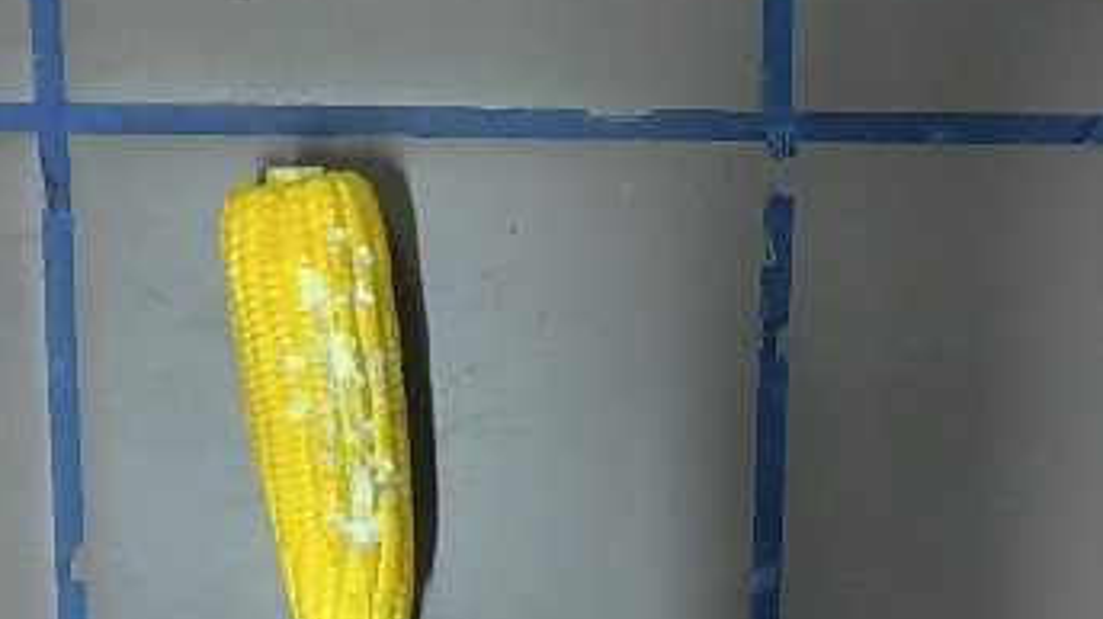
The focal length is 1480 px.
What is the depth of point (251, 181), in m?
0.49
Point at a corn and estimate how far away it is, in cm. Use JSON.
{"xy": [303, 235], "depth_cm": 46.2}
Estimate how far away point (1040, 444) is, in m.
0.50
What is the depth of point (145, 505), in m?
0.51
